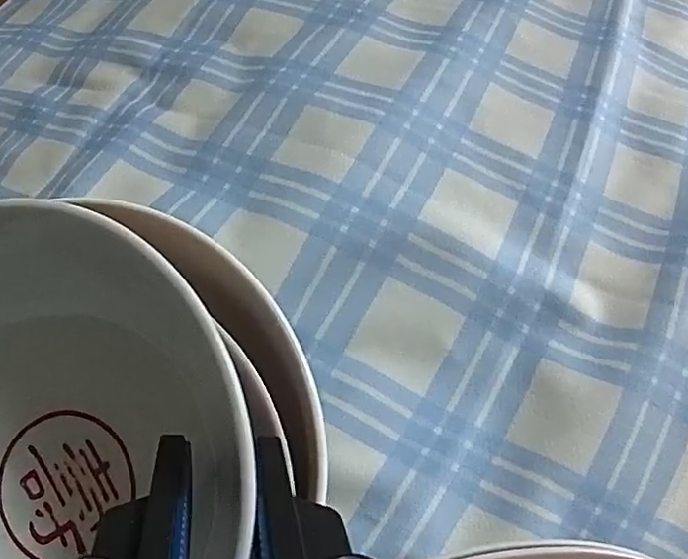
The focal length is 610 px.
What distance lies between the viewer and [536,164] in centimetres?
21.5

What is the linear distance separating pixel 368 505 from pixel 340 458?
1.6 cm

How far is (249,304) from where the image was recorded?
0.138 metres

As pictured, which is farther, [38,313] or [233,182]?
[233,182]

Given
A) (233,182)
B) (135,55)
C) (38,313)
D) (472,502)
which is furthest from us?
(135,55)

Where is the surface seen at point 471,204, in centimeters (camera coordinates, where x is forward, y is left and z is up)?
(20.7, -4.4, 2.5)

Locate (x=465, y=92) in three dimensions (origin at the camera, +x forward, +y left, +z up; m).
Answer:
(0.230, -0.050, 0.073)

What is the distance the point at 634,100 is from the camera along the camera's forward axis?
0.752ft

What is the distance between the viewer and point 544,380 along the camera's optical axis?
18.0 centimetres

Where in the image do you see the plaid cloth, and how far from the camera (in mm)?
(514, 155), 217 mm

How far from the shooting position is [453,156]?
0.216 m

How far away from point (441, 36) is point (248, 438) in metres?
0.205

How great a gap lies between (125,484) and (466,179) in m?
0.150

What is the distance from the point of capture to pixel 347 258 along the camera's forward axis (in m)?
0.197

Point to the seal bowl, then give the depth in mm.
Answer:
(20, 373), 132 mm

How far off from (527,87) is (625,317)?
10.1 centimetres

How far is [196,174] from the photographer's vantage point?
0.704 feet

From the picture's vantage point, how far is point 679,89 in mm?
232

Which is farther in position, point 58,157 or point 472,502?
point 58,157
